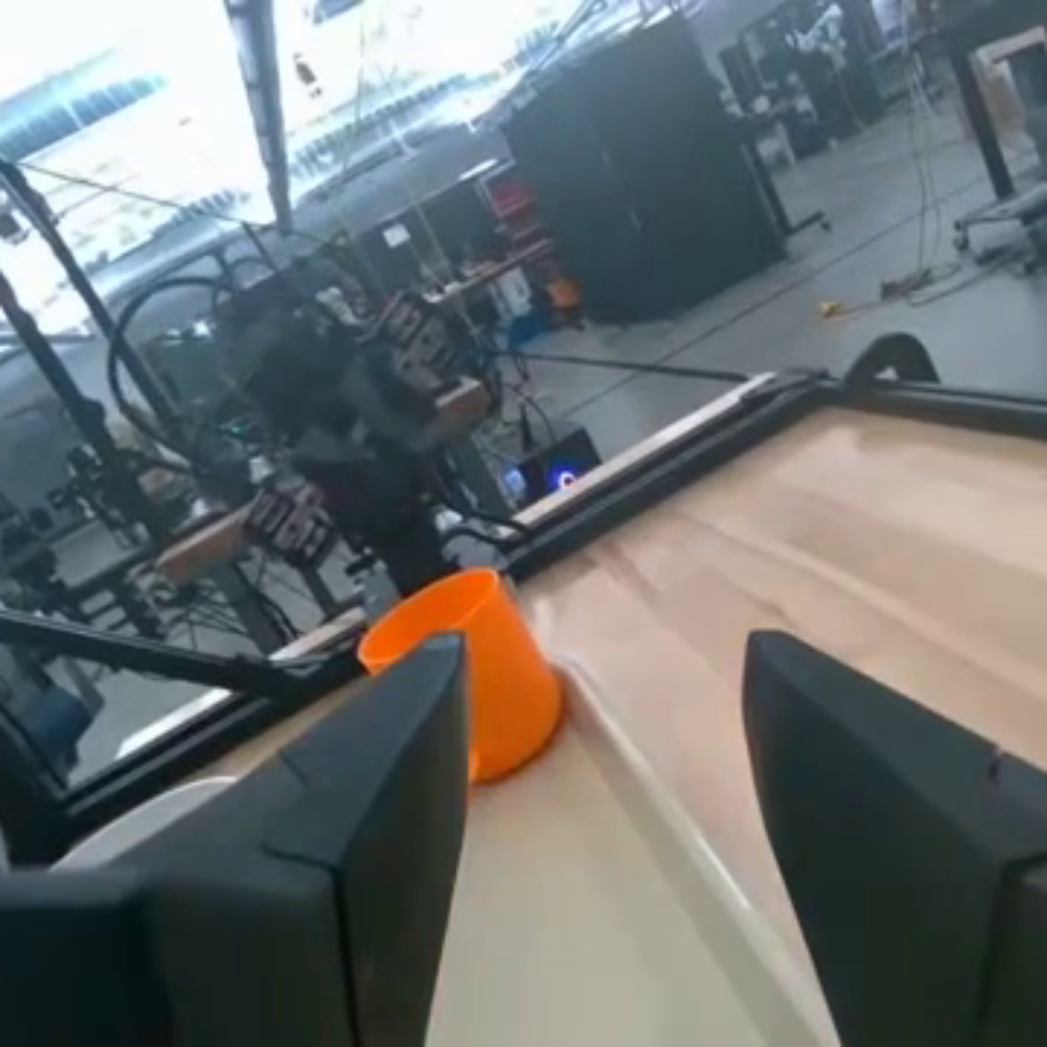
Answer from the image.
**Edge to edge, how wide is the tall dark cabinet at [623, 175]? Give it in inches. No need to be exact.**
Roughly 43 inches.

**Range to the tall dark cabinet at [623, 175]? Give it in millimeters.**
4917 millimeters or so.

